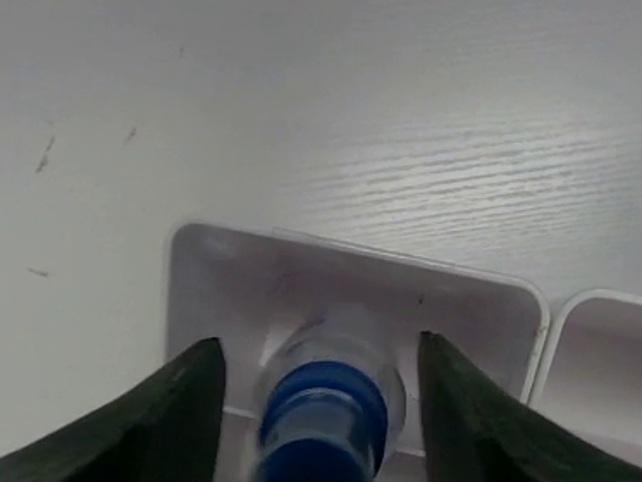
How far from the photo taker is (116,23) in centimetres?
32.6

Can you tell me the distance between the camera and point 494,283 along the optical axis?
0.907 ft

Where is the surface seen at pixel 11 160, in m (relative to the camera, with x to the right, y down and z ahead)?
(-0.145, -0.038, 0.325)

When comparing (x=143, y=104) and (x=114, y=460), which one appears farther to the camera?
(x=143, y=104)

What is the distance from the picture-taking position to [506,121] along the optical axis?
297 millimetres

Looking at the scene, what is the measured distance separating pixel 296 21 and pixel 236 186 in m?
0.081

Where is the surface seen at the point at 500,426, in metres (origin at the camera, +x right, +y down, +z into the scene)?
(0.024, 0.025, 0.091)

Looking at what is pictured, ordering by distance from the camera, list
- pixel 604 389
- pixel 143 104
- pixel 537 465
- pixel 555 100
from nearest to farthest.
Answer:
pixel 537 465
pixel 604 389
pixel 555 100
pixel 143 104

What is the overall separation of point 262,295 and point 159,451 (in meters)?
0.200

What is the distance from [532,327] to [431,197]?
72 millimetres

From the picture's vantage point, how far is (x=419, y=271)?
0.280 meters

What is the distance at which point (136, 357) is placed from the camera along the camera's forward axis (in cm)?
30.6

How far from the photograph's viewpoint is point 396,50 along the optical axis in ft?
1.010

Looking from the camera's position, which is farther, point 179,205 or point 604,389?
point 179,205

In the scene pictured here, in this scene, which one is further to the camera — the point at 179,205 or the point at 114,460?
the point at 179,205

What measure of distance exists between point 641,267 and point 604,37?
102mm

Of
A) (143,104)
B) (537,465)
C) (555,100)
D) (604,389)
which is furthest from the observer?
(143,104)

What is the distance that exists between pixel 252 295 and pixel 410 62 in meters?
0.125

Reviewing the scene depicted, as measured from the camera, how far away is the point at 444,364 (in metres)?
0.121

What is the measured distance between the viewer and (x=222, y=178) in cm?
31.1

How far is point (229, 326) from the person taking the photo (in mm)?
299

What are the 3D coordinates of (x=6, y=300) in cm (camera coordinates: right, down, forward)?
(-14.5, 2.8, 31.7)

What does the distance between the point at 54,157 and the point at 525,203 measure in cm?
21.6
